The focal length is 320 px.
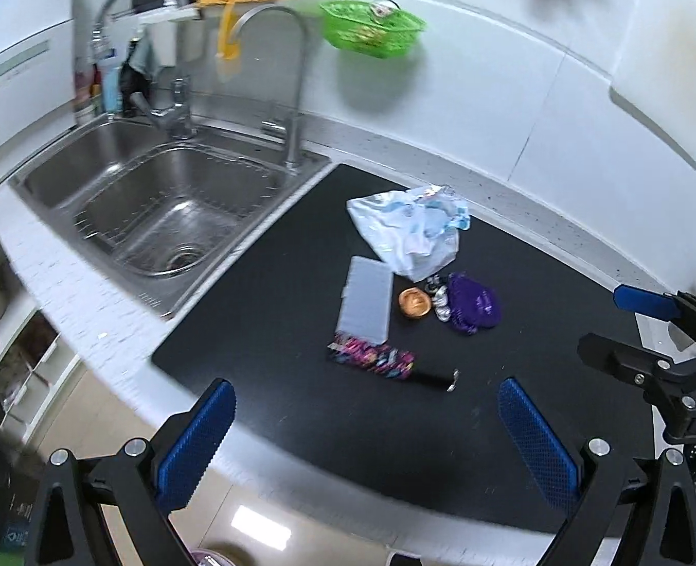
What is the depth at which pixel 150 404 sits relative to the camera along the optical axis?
23.0 cm

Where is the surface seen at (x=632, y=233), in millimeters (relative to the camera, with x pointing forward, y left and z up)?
(417, -543, 102)

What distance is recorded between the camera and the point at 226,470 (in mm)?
210

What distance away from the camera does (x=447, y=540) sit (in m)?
0.19

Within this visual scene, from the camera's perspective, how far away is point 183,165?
0.55 meters

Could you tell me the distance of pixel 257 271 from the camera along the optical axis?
1.151 feet

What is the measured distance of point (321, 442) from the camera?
0.789 feet

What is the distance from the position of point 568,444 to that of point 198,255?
0.61 meters

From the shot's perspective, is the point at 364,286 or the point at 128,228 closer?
the point at 364,286

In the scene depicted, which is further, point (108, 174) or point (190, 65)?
point (108, 174)

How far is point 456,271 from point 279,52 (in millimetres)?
524

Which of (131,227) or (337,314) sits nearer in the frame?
(337,314)

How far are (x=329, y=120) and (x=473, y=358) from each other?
1.584ft

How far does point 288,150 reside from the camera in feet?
1.64

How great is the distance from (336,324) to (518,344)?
0.22m

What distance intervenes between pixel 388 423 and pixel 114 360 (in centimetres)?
27.5

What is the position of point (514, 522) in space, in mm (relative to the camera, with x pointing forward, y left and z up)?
(200, -152, -223)

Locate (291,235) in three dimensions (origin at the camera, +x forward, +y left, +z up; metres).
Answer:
(0.398, 0.073, 0.061)

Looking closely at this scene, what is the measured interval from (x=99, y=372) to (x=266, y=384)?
0.18 meters

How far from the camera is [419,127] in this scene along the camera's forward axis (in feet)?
1.64

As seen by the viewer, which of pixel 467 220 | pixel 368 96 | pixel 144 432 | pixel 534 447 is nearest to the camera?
pixel 534 447

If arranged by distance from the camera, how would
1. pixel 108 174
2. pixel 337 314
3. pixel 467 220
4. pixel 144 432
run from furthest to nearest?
pixel 144 432 → pixel 108 174 → pixel 467 220 → pixel 337 314

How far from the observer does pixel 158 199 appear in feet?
1.84
